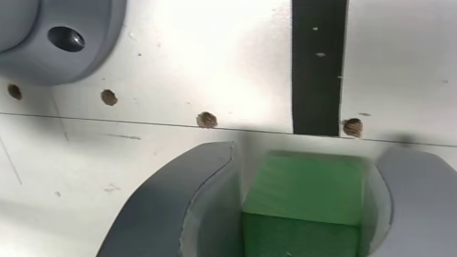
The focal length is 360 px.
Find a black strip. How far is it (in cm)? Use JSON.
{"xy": [319, 44], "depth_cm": 13.5}
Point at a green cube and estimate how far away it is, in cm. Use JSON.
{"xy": [307, 224], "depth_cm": 11.5}
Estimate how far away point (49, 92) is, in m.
0.184
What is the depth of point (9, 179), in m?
0.232
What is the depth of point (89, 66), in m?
0.159
